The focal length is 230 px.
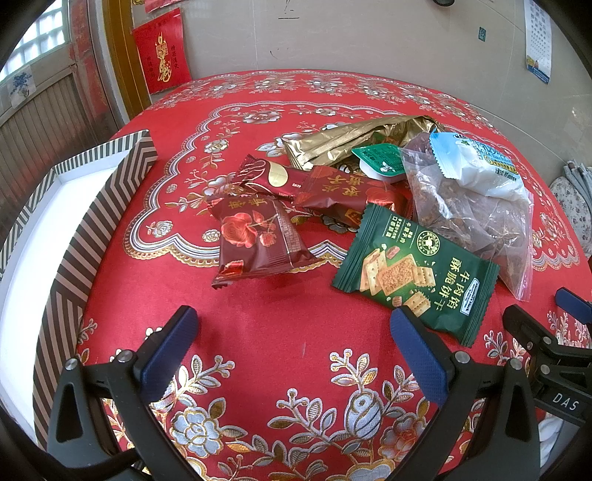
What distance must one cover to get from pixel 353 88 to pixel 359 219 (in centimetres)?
36.7

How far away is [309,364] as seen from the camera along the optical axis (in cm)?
9.9

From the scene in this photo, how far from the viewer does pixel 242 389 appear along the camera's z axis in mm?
91

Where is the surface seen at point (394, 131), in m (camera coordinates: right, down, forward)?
(0.096, -0.106, 0.181)

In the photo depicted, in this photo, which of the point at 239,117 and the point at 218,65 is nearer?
the point at 239,117

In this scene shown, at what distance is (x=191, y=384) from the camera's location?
0.090 m

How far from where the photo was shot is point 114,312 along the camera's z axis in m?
0.109

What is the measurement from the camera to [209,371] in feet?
0.311

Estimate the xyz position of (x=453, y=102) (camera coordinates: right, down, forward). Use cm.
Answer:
(42.3, -37.3, 39.8)

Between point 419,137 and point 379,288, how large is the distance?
0.125 m

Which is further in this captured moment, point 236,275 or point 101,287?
point 101,287

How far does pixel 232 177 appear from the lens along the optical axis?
7.07 inches

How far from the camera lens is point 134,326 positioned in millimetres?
105

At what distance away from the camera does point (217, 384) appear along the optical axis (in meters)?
0.091

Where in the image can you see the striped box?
(92,221)

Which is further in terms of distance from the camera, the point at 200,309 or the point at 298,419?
the point at 200,309

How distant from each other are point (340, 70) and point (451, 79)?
1.132ft

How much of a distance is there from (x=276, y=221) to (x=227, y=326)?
6.0cm
